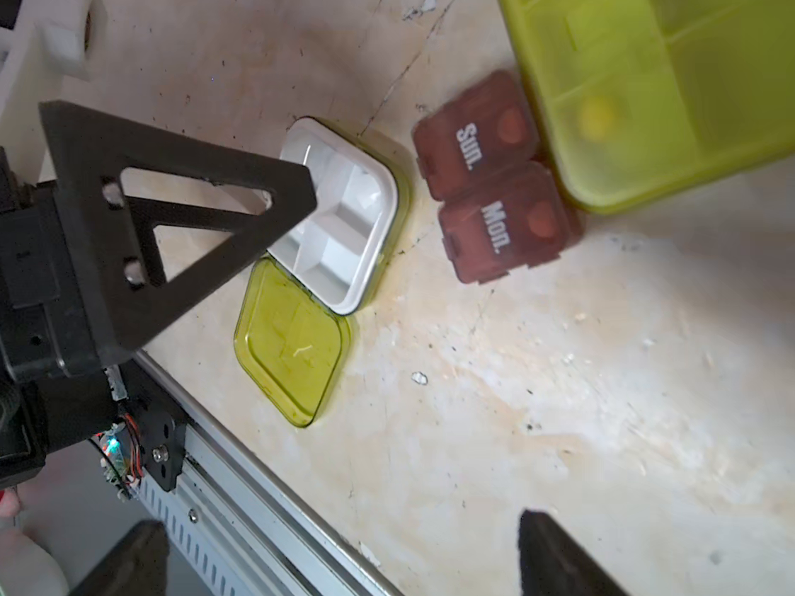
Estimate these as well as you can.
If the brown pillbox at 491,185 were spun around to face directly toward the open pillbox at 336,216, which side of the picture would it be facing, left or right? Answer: Left
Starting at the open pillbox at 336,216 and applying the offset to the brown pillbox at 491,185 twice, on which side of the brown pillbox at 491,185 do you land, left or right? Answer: Right
